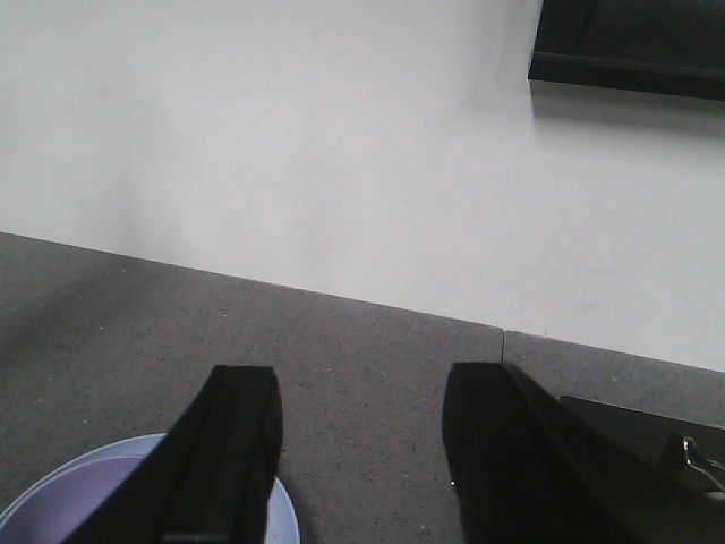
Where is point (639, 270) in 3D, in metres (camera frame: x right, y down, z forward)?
(0.307, 0.018, 0.623)

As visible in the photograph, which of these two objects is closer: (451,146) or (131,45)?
(451,146)

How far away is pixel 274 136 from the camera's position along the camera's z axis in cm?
66.6

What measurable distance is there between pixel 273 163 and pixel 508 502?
0.63 metres

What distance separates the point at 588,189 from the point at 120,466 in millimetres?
510

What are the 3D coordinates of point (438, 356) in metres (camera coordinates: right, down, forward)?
(0.091, 0.118, 0.647)

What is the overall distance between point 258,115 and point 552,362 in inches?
17.50

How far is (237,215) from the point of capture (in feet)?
2.40

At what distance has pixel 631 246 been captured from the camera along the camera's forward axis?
0.61 metres

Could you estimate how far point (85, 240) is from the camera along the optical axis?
82.0 centimetres

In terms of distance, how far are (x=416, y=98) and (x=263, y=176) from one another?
0.21 m

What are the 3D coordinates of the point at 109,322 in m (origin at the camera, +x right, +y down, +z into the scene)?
(-0.298, 0.082, 0.674)

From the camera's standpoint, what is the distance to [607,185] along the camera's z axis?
0.59 meters

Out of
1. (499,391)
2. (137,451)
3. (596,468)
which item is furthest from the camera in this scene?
(137,451)

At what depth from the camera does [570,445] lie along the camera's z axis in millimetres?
81

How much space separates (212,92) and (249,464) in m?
0.64

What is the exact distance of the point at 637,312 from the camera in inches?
25.46

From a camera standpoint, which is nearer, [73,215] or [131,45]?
[131,45]

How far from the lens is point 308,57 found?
61.4cm

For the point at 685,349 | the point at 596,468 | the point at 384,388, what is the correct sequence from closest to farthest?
the point at 596,468
the point at 384,388
the point at 685,349

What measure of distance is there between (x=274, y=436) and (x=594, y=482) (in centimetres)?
5.5

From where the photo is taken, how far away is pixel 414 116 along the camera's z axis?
61.3 cm
